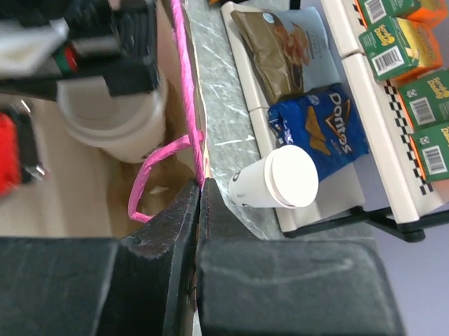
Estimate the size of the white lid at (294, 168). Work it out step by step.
Actual span ~ 8.8 cm
Opposite edges: (294, 146), (294, 206)
Span in pixels = 206 - 146 = 60 px
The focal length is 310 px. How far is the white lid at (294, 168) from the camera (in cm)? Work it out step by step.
Distance from the camera = focal length * actual span / span in pixels = 310 * 8.8 / 60 = 45.5 cm
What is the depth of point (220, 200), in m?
0.11
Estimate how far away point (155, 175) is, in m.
0.36
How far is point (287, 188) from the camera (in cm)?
42.2
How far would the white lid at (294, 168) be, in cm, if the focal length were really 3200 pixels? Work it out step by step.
Distance from the camera = focal length * actual span / span in pixels = 3200 * 8.8 / 60 = 469.3 cm
